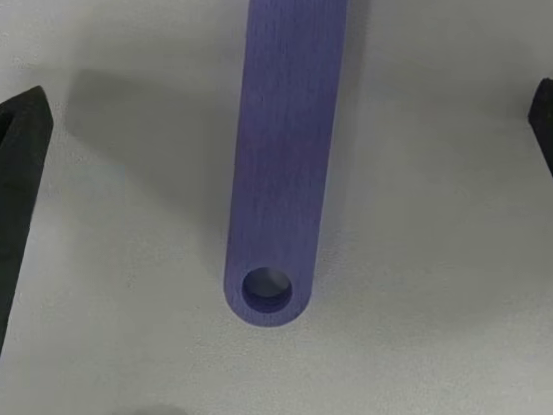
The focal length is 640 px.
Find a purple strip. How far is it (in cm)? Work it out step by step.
Pixel: (298, 5)
Edge pixels: (242, 94), (334, 103)
Apparent size = √((334 − 242)² + (103 − 94)²) = 92 px
True size ≈ 1.7 cm
Distance = focal length × true size ÷ apparent size = 640 × 1.7 ÷ 92 = 11.8 cm
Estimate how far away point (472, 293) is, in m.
0.136
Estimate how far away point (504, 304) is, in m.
0.136
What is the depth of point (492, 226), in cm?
13.2
